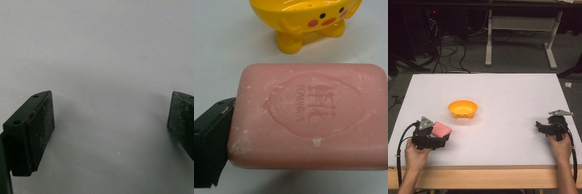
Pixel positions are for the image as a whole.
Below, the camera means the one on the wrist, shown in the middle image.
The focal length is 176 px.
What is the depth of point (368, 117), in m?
0.076
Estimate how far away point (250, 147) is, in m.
0.071
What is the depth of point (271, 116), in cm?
7.7
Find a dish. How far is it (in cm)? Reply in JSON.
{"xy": [305, 20], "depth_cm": 15.7}
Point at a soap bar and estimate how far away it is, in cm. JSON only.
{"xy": [315, 116], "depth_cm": 7.6}
